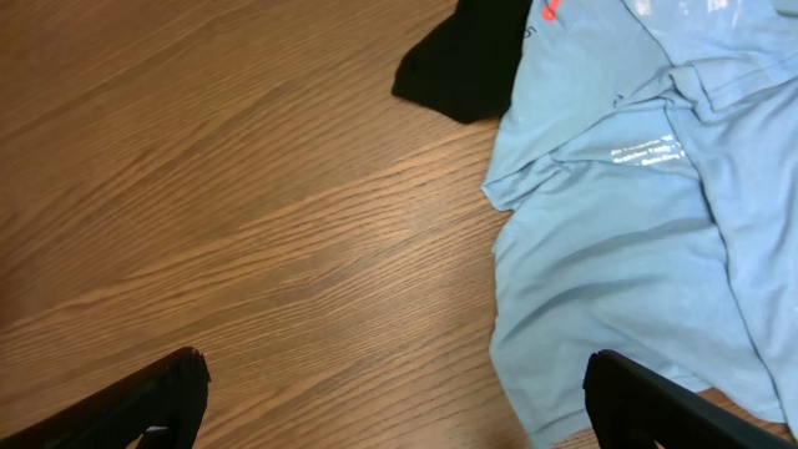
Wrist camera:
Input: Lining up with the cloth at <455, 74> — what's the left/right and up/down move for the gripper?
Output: right 52mm; up 42mm
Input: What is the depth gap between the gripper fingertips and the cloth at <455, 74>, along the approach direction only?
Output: ~314mm
